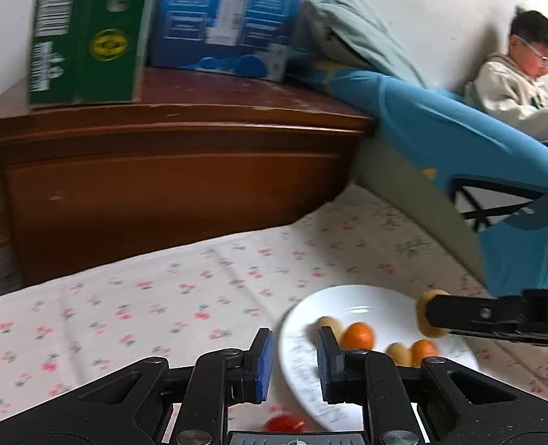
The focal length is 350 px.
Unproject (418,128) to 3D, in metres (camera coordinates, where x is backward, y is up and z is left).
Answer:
(-0.385, 0.115, -0.170)

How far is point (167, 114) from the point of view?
12.88 inches

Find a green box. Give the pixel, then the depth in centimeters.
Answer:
(85, 14), 24.4 centimeters

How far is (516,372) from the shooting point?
289 millimetres

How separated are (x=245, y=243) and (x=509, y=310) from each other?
329mm

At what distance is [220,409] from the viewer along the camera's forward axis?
6.9cm

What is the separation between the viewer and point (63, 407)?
2.46 inches

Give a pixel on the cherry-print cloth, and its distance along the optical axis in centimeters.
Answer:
(108, 316), 29.1 centimeters

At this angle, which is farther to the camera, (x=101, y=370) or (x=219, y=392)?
(x=101, y=370)

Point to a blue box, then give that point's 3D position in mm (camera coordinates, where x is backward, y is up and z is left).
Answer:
(231,0), at (-493, 363, 74)

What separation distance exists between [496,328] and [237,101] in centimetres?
33.4

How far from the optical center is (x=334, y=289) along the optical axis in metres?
0.371

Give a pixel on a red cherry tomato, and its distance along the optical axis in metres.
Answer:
(282, 423), 0.227 metres

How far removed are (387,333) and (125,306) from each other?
0.262 m

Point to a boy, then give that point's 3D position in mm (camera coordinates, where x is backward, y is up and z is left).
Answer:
(547,95), at (-831, 436, -865)

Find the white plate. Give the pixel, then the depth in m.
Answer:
(363, 298), 0.371 m

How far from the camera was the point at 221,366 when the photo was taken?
90 millimetres

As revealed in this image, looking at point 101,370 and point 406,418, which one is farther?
point 101,370

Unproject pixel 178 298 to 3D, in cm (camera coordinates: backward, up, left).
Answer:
(-33.1, -7.3, 9.5)

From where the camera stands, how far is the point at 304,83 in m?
0.590

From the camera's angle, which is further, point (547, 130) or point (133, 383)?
point (547, 130)

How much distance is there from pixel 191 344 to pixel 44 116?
252mm

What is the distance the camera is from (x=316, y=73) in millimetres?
565
